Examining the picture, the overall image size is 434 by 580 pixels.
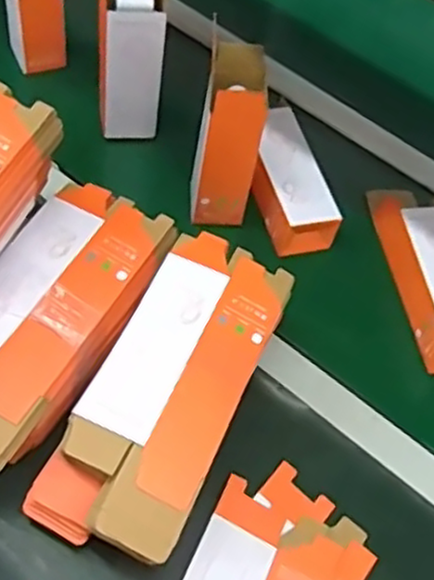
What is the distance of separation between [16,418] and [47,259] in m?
0.150

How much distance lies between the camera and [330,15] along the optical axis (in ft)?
4.558

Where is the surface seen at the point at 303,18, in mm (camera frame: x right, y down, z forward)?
(172, -540, 1390)

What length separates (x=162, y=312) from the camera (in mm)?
624

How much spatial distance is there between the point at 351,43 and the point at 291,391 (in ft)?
3.109

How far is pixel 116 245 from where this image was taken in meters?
0.653

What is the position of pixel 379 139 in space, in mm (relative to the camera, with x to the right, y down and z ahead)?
(209, -194, 910)

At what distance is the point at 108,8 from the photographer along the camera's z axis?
2.381 ft

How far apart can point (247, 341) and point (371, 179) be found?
39.3 cm

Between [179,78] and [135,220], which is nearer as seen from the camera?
[135,220]

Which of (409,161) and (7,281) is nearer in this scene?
(7,281)

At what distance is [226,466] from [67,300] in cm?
20.7

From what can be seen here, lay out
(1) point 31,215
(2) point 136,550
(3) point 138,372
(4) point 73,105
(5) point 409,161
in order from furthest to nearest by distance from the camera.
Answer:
(4) point 73,105 → (5) point 409,161 → (1) point 31,215 → (3) point 138,372 → (2) point 136,550

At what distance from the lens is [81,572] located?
59.4cm

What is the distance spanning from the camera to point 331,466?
67.6cm

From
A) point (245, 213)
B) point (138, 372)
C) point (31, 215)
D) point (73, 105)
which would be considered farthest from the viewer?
point (73, 105)

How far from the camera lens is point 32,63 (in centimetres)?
89.9

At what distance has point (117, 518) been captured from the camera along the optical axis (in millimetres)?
542

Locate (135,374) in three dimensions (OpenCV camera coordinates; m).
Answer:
(-0.068, 0.070, 0.595)

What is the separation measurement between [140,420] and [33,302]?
14.1 cm

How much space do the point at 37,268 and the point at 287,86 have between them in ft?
1.446

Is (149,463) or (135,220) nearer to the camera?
(149,463)

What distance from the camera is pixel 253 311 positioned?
0.642m
